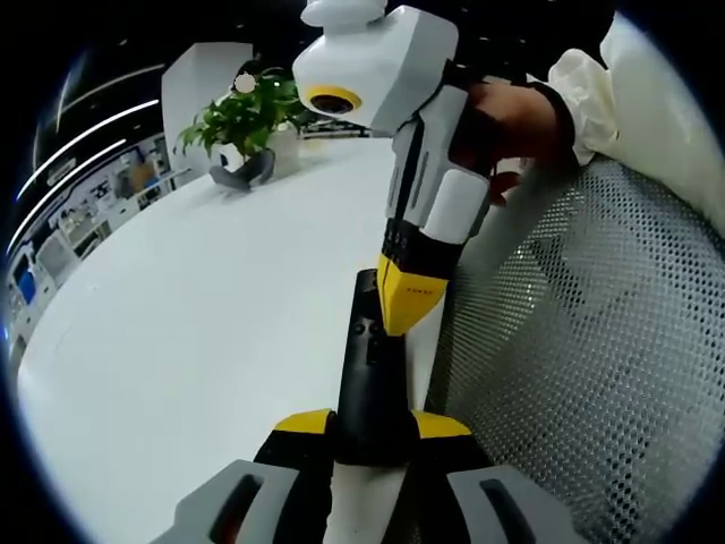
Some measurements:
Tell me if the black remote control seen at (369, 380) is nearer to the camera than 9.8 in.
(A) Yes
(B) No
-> (A)
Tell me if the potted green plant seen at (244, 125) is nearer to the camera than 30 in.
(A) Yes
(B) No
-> (A)
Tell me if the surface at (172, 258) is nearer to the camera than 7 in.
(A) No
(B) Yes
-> (A)
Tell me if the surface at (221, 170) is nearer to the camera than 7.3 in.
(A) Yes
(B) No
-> (B)
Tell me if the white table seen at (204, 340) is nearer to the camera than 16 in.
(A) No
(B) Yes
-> (B)
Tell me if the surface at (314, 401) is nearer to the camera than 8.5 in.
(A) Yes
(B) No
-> (A)
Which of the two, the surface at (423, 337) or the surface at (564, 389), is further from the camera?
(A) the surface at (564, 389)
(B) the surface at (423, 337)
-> (B)
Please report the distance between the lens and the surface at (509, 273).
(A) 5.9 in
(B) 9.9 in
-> (A)
